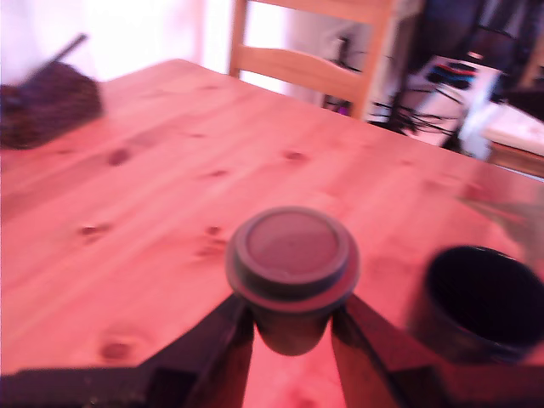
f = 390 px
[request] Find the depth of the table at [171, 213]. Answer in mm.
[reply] 424 millimetres, roughly.
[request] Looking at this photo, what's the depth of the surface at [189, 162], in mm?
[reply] Depth: 499 millimetres.
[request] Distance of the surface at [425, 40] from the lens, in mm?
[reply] About 2087 millimetres.
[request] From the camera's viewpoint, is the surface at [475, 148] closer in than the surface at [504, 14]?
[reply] yep
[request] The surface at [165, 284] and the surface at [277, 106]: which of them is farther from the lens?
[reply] That's the surface at [277, 106].
